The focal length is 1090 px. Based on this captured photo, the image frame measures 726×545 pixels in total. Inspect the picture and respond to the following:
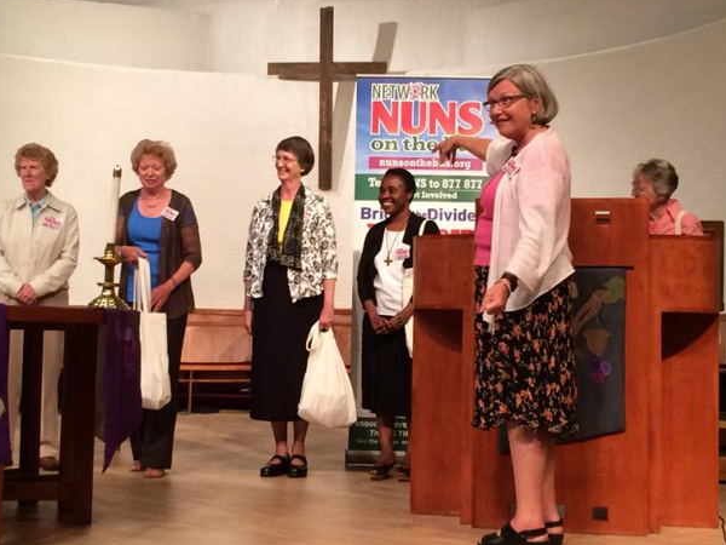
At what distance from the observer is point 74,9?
9.12 metres

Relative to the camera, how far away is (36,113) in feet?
29.5

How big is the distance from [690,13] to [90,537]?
6189mm

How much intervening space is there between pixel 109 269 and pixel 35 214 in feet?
4.84

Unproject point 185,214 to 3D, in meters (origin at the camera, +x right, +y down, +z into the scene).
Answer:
(-0.84, -0.27, 5.18)

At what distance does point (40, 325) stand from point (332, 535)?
1147 mm

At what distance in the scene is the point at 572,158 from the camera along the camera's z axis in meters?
8.66

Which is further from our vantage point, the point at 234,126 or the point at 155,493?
the point at 234,126

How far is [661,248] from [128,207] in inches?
99.5

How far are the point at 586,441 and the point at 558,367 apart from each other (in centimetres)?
58

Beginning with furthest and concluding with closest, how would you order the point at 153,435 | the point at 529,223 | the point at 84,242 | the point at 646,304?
the point at 84,242
the point at 153,435
the point at 646,304
the point at 529,223

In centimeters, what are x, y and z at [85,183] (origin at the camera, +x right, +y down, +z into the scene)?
(-231, -74, 907)

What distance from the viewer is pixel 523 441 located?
3.33 meters

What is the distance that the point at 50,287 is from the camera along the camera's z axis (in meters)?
4.98

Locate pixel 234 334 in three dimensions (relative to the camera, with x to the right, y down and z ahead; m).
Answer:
(-1.05, 0.51, 8.94)

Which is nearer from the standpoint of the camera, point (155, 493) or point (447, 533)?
point (447, 533)

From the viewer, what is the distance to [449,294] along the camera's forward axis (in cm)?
406

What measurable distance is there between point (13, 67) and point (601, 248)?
21.4 feet

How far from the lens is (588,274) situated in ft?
12.5

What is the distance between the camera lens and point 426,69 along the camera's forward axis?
9041 mm

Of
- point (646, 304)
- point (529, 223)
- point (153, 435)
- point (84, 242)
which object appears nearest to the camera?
point (529, 223)

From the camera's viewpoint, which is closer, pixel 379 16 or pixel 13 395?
pixel 13 395

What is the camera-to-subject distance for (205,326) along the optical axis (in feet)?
29.3
